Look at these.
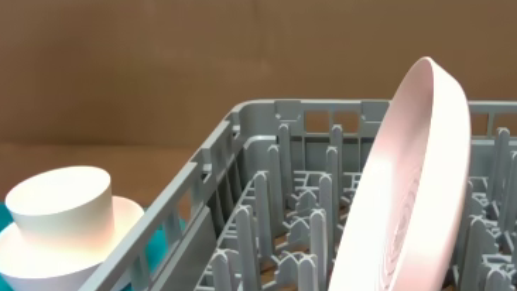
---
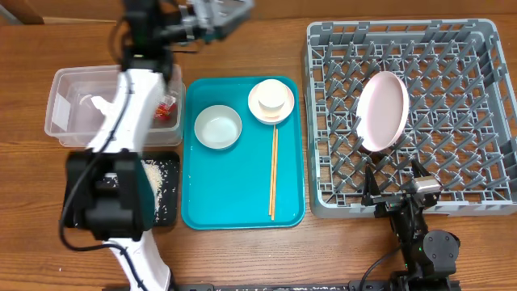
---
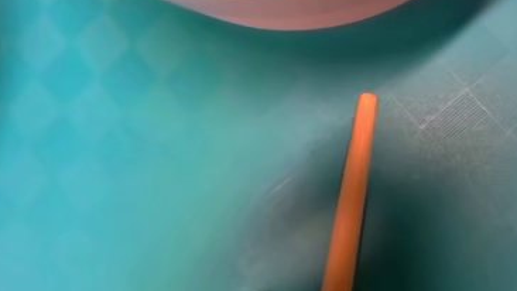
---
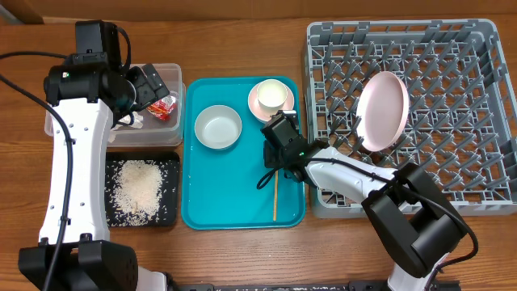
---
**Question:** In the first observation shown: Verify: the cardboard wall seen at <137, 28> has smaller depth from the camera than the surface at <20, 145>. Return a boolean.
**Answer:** true

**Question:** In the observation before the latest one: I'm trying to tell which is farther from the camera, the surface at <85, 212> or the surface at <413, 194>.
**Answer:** the surface at <85, 212>

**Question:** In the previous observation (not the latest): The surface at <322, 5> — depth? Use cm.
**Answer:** 7.9 centimetres

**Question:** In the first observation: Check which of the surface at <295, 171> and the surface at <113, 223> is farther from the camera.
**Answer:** the surface at <295, 171>

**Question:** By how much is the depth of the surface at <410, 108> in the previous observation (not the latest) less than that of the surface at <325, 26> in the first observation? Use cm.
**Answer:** 47.5 centimetres

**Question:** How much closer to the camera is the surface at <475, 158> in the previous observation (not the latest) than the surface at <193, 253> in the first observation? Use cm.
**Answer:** 26.6 centimetres

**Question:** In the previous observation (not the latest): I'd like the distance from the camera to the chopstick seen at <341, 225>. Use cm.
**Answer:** 9.9 centimetres

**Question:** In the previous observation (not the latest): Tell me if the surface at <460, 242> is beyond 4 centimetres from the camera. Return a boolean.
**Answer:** true

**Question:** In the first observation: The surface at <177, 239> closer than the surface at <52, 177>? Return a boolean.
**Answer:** true

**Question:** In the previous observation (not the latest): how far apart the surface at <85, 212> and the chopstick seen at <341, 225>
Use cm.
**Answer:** 6.3 centimetres

